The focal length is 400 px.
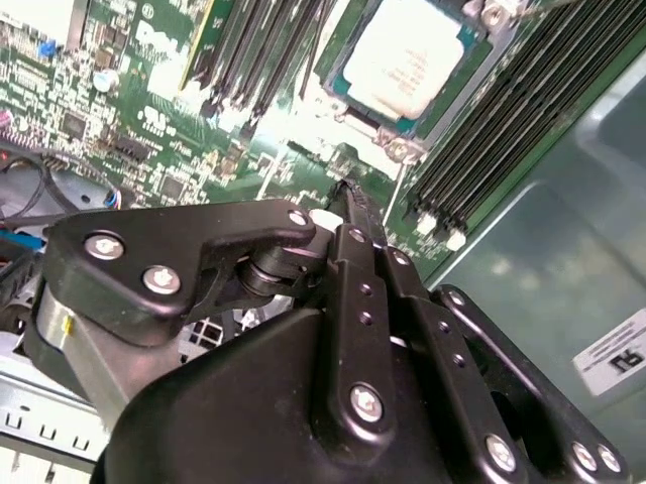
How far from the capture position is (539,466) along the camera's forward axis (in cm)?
8.4

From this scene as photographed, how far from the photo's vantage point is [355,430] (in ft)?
0.198

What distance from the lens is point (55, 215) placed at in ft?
0.735

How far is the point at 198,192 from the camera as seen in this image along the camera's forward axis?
233 millimetres

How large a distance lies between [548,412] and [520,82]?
0.156 m

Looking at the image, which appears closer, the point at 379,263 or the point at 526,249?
the point at 379,263

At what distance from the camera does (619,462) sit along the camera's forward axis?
8.6 centimetres

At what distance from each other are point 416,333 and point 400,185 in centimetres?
13.5

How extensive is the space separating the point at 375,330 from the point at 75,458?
250 mm

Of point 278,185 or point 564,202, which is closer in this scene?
point 564,202

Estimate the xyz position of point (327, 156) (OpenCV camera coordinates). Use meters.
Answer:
(0.003, -0.044, 0.216)

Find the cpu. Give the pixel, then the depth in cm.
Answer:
[406,51], 17.8 cm

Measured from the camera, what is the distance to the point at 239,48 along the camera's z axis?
0.606ft

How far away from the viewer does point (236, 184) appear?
22.8 centimetres

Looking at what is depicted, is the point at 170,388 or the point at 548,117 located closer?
the point at 170,388

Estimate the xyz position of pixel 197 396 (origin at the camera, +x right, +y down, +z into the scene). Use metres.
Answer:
(-0.019, 0.024, 0.061)

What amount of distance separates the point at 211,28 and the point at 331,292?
13.1 centimetres

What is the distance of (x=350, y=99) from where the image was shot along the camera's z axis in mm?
192
